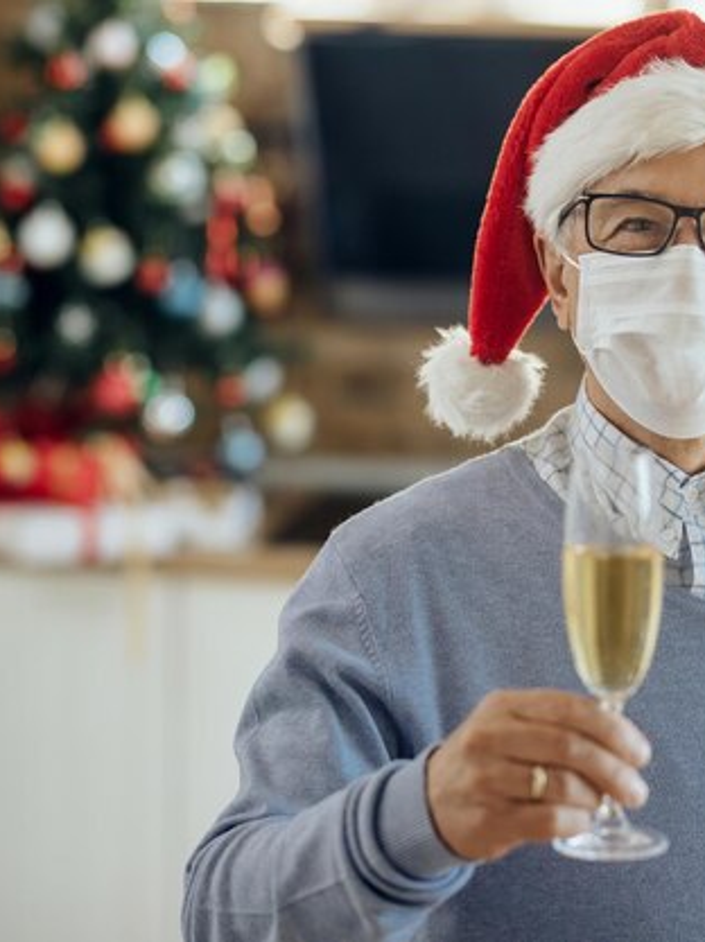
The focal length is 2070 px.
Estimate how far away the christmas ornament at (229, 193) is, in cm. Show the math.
Edges: (231, 169), (231, 210)
Real size ≈ 7.1 cm
Apparent size = 210 - 169 = 41 px
Depth = focal length · real size / apparent size = 2070 · 7.1 / 41 = 358.5 cm
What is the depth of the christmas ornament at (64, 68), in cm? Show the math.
Edges: (45, 70), (88, 70)
Real size ≈ 7.2 cm
Apparent size = 88 - 45 = 43 px
Depth = focal length · real size / apparent size = 2070 · 7.2 / 43 = 346.6 cm
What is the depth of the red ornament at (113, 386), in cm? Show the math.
Edges: (117, 358), (117, 417)
Real size ≈ 9.7 cm
Apparent size = 417 - 358 = 59 px
Depth = focal length · real size / apparent size = 2070 · 9.7 / 59 = 340.3 cm
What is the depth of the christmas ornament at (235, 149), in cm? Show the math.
Edges: (217, 149), (257, 149)
Real size ≈ 6.8 cm
Apparent size = 257 - 217 = 40 px
Depth = focal length · real size / apparent size = 2070 · 6.8 / 40 = 351.9 cm
